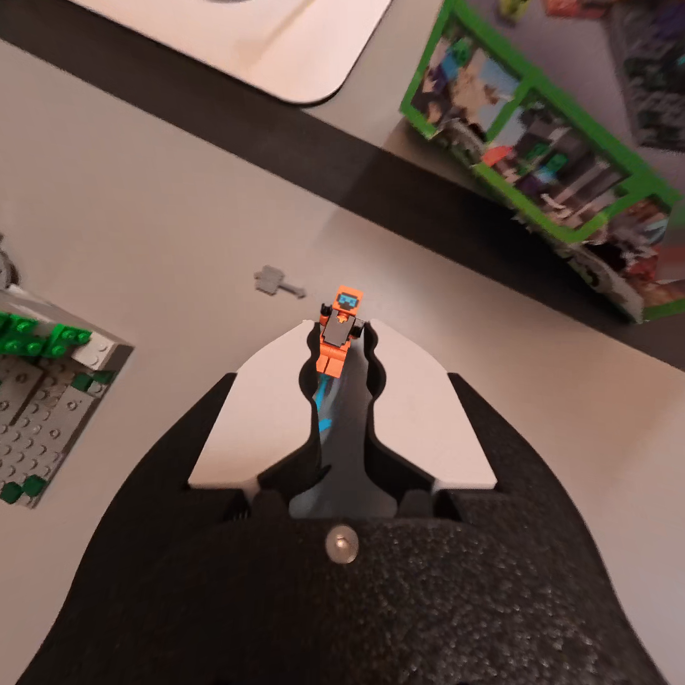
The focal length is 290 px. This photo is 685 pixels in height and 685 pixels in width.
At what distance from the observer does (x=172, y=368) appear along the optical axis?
0.540 feet

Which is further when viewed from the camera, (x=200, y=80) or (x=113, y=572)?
(x=200, y=80)

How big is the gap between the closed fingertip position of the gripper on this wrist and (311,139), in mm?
129

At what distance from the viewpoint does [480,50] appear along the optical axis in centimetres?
13.3

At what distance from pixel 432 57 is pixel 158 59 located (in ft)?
0.580

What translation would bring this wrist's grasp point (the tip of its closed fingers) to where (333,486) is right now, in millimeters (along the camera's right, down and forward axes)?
(-5, 88, 14)

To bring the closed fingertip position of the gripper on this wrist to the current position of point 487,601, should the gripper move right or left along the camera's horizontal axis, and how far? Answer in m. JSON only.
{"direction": "right", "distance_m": 0.022}

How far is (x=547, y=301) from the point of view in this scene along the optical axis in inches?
6.80

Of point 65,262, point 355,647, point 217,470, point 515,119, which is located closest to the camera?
point 355,647

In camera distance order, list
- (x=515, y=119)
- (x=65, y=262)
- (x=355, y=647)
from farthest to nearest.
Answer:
(x=65, y=262) > (x=515, y=119) > (x=355, y=647)

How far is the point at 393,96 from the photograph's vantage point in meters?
0.188

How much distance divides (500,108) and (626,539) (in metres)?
0.236

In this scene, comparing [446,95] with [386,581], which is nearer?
[386,581]

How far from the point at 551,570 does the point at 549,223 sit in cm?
15.1

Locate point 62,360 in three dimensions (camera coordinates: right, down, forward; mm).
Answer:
(-156, 10, 160)

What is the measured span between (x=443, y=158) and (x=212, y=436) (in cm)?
20.4

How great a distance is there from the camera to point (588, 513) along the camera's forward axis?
0.517ft

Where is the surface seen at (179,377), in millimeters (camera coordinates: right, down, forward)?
(-93, 20, 164)

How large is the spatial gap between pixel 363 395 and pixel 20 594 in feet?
0.673

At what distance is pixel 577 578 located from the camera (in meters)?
0.049

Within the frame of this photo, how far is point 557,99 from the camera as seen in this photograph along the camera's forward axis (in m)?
0.124

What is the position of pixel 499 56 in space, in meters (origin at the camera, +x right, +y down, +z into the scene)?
(0.071, -0.129, 0.130)

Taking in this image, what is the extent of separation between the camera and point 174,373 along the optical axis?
0.539 ft

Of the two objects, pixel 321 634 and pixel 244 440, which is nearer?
pixel 321 634

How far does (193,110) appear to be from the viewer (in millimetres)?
185

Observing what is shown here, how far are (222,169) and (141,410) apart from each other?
0.502 feet

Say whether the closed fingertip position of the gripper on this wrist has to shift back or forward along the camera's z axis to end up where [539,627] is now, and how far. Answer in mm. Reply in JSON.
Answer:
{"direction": "back", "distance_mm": 103}
